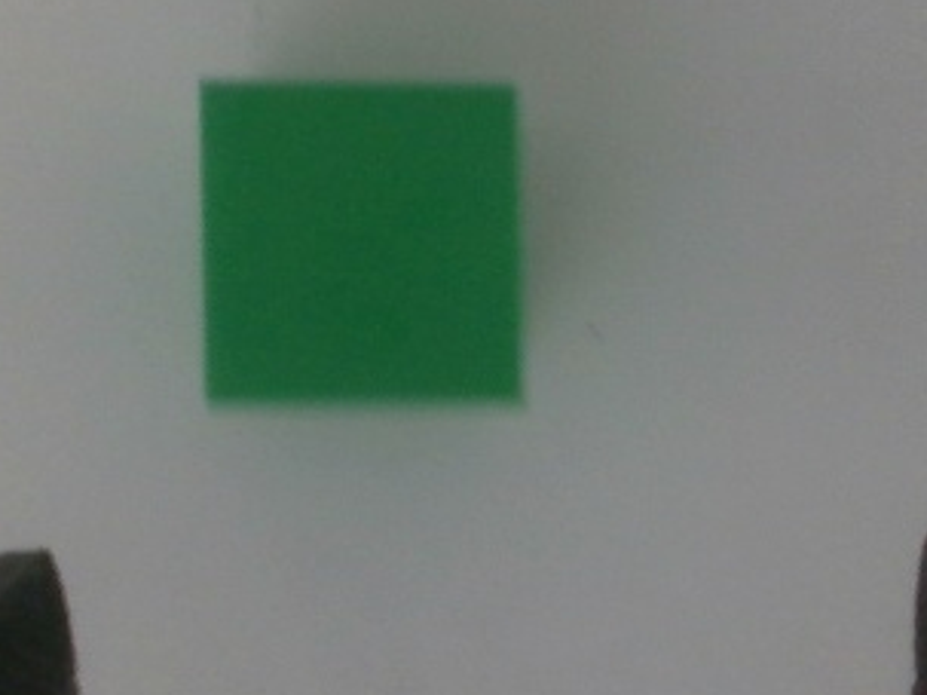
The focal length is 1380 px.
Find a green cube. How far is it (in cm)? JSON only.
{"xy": [362, 252], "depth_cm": 21.4}
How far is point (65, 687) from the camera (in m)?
0.115
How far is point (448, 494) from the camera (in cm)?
26.2
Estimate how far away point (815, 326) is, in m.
0.266
